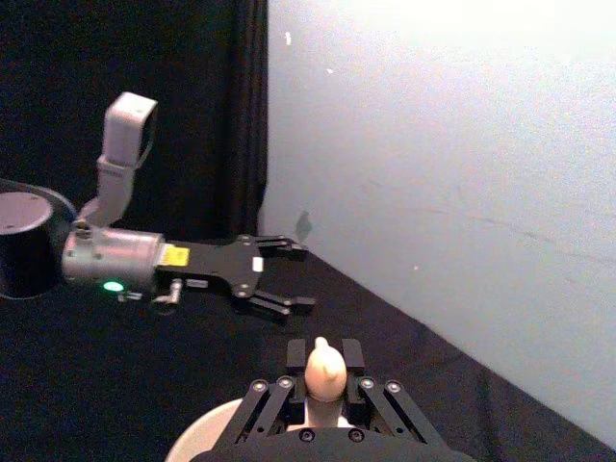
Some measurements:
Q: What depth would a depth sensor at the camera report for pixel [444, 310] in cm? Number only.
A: 53.4
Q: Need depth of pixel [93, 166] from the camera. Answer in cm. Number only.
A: 84.8
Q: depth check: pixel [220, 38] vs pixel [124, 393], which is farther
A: pixel [220, 38]
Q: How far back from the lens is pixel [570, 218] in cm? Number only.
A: 38.7
